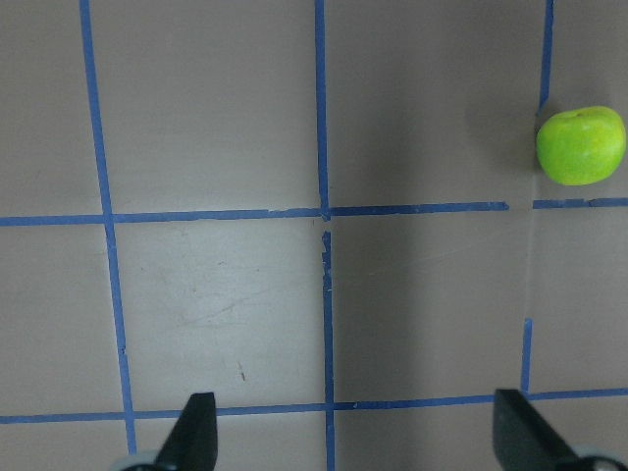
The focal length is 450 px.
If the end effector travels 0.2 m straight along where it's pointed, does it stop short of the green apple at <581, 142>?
yes
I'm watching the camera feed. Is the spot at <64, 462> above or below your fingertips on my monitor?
The spot at <64, 462> appears below the fingertips in the image.
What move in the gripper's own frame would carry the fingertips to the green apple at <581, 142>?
Shift 241 mm to the right, 116 mm up and 295 mm forward.
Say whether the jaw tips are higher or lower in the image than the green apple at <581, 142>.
In the image, the jaw tips appear lower than the green apple at <581, 142>.
